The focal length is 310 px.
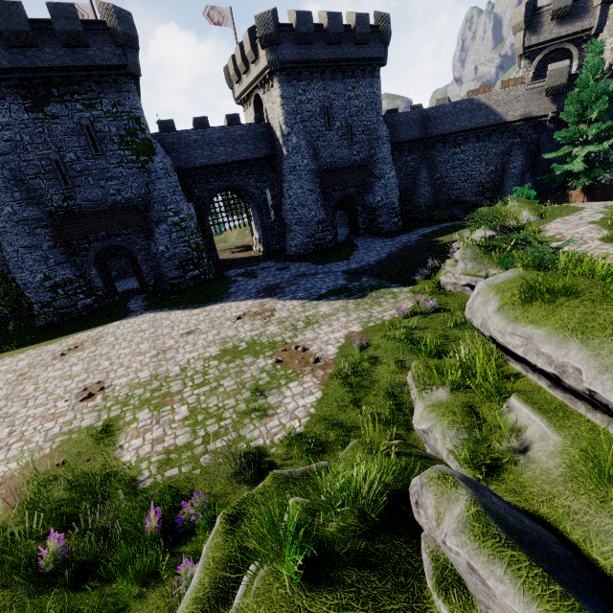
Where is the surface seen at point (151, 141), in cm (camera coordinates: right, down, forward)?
(-1065, -1137, 2109)

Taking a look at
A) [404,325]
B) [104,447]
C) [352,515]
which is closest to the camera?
[352,515]

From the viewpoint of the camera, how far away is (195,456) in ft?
26.6

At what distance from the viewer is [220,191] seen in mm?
26688

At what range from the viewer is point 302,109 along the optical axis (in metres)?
24.7

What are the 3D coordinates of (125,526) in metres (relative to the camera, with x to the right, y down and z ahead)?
(-3.91, 4.76, 6.64)

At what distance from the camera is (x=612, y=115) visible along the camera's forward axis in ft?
83.7

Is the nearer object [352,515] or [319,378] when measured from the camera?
[352,515]

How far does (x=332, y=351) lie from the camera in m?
11.6

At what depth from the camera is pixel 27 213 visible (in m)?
18.9

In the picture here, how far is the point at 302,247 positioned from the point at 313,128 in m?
9.77

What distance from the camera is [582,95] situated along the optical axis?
827 inches

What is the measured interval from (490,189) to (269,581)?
36.3 metres

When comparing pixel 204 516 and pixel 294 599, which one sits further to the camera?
pixel 204 516

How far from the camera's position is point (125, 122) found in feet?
65.7

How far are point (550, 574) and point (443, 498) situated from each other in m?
0.98

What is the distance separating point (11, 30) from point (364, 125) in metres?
23.7

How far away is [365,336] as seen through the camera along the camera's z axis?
1217 centimetres

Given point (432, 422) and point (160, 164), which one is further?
point (160, 164)

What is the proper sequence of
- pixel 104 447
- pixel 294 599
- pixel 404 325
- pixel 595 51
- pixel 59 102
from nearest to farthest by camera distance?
pixel 294 599, pixel 104 447, pixel 404 325, pixel 59 102, pixel 595 51

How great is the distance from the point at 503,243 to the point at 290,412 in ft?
33.3

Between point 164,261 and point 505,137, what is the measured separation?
105ft

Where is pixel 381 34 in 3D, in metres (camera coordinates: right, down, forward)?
(6.16, -22.25, 25.11)
